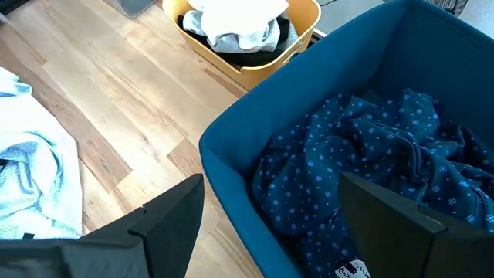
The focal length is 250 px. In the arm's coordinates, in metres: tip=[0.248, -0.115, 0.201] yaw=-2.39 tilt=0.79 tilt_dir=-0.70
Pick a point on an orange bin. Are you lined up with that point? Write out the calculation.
Orange bin: at (245, 78)
Spot straight below the gripper: (282, 220)
Offset right in the image ≈ -0.040 m
Offset up in the image ≈ 0.190 m
Image right, in the arm's axes = (cos(yaw), sin(yaw)) = (cos(-2.39), sin(-2.39)) = (-0.731, -0.683)
Image up, in the arm's axes = (-sin(yaw), cos(yaw)) = (0.683, -0.731)
Move = offset right × image right + offset up × image up = -0.040 × (-0.731, -0.683) + 0.190 × (0.683, -0.731) = (0.159, -0.112) m
New position = tip + move = (0.248, -0.115) + (0.159, -0.112) = (0.407, -0.227) m
Distance to move = √(0.159² + (-0.112)²) = 0.194 m
Lined up (within 0.02 m)? 0.194 ≥ 0.02, so no
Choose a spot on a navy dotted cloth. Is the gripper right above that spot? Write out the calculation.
Navy dotted cloth: at (390, 141)
Spot straight below the gripper: (282, 220)
Offset right in the image ≈ 0.094 m
Offset up in the image ≈ 0.058 m
Image right, in the arm's axes = (cos(yaw), sin(yaw)) = (cos(-2.39), sin(-2.39)) = (-0.731, -0.683)
Image up, in the arm's axes = (-sin(yaw), cos(yaw)) = (0.683, -0.731)
Move = offset right × image right + offset up × image up = 0.094 × (-0.731, -0.683) + 0.058 × (0.683, -0.731) = (-0.029, -0.107) m
New position = tip + move = (0.248, -0.115) + (-0.029, -0.107) = (0.219, -0.222) m
Distance to move = √((-0.029)² + (-0.107)²) = 0.111 m
Lined up (within 0.02 m)? 0.111 ≥ 0.02, so no
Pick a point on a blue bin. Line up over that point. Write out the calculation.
Blue bin: at (405, 46)
Spot straight below the gripper: (282, 220)
Offset right in the image ≈ 0.151 m
Offset up in the image ≈ 0.190 m
Image right, in the arm's axes = (cos(yaw), sin(yaw)) = (cos(-2.39), sin(-2.39)) = (-0.731, -0.683)
Image up, in the arm's axes = (-sin(yaw), cos(yaw)) = (0.683, -0.731)
Move = offset right × image right + offset up × image up = 0.151 × (-0.731, -0.683) + 0.190 × (0.683, -0.731) = (0.019, -0.242) m
New position = tip + move = (0.248, -0.115) + (0.019, -0.242) = (0.267, -0.357) m
Distance to move = √(0.019² + (-0.242)²) = 0.243 m
Lined up before moving (within 0.02 m)? 0.243 ≥ 0.02, so no
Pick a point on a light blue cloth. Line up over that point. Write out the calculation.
Light blue cloth: at (40, 182)
Spot straight below the gripper: (282, 220)
Offset right in the image ≈ -0.277 m
Offset up in the image ≈ 0.046 m
Image right, in the arm's axes = (cos(yaw), sin(yaw)) = (cos(-2.39), sin(-2.39)) = (-0.731, -0.683)
Image up, in the arm's axes = (-sin(yaw), cos(yaw)) = (0.683, -0.731)
Move = offset right × image right + offset up × image up = -0.277 × (-0.731, -0.683) + 0.046 × (0.683, -0.731) = (0.234, 0.156) m
New position = tip + move = (0.248, -0.115) + (0.234, 0.156) = (0.482, 0.041) m
Distance to move = √(0.234² + 0.156²) = 0.281 m
Lined up before moving (within 0.02 m)? 0.281 ≥ 0.02, so no
